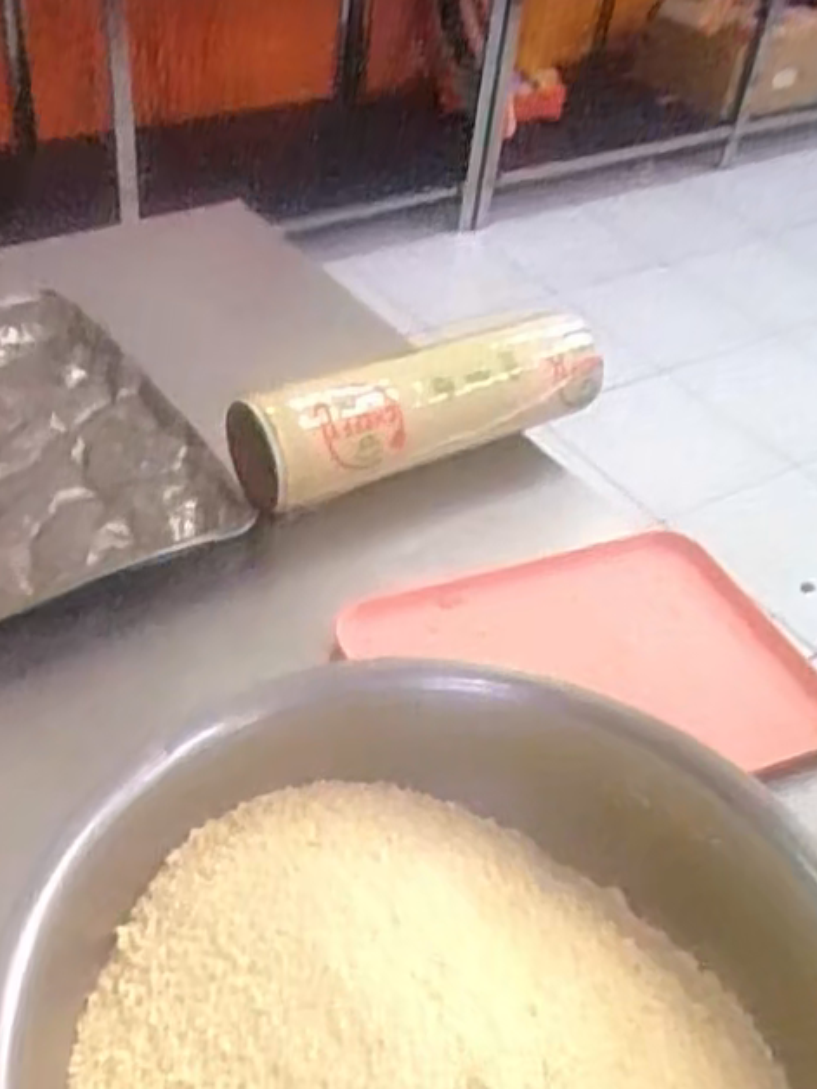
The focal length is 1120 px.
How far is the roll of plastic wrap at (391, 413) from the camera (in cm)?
90.6
